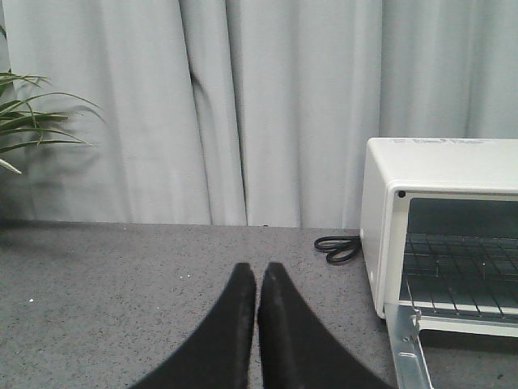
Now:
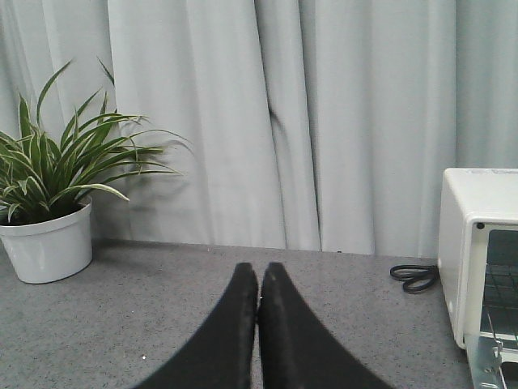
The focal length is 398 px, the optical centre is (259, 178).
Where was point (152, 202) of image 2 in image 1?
[57, 176]
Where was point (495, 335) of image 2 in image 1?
[413, 303]
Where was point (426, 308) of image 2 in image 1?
[349, 278]
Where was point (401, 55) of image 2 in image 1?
[327, 19]
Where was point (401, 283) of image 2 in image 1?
[325, 254]
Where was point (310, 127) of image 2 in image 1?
[234, 94]
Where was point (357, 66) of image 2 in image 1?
[283, 28]
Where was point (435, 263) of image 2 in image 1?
[357, 234]
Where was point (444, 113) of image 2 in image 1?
[369, 81]
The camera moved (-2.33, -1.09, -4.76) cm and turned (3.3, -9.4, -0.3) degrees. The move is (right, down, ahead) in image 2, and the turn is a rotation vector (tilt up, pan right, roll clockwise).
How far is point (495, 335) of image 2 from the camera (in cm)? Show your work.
In image 1: (413, 303)
Lens distortion: small
Corrected for the turn = (413, 303) rotated by (-3.3, 9.4, 0.3) degrees = (498, 342)
Parallax in y = 342 − 335 = 7 px, too small to triangulate
Estimated depth ≈ 49.5 cm
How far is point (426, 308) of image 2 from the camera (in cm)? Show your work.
In image 1: (349, 278)
Lens distortion: small
Corrected for the turn = (349, 278) rotated by (-3.3, 9.4, 0.3) degrees = (423, 310)
Parallax in x = 423 − 426 = -3 px, too small to triangulate
Estimated depth ≈ 62.9 cm
